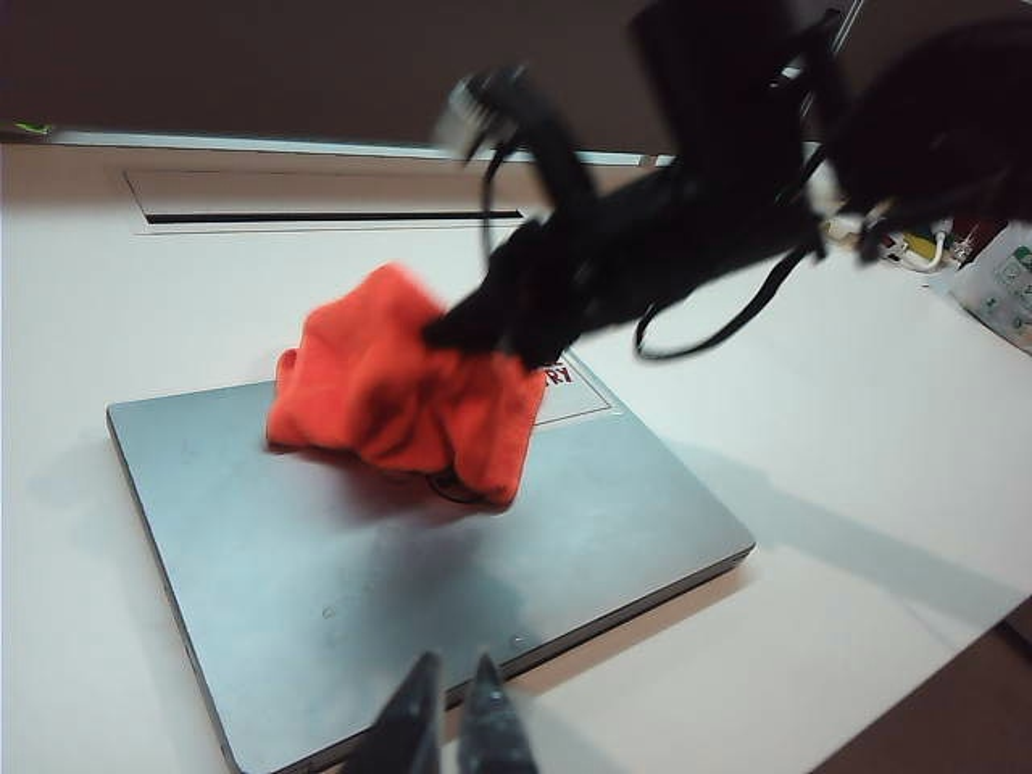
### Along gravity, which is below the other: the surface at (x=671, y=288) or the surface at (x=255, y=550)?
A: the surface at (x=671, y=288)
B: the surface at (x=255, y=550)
B

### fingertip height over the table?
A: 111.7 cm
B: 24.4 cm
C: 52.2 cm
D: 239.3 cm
B

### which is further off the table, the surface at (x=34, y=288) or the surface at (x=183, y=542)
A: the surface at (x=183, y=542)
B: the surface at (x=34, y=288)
A

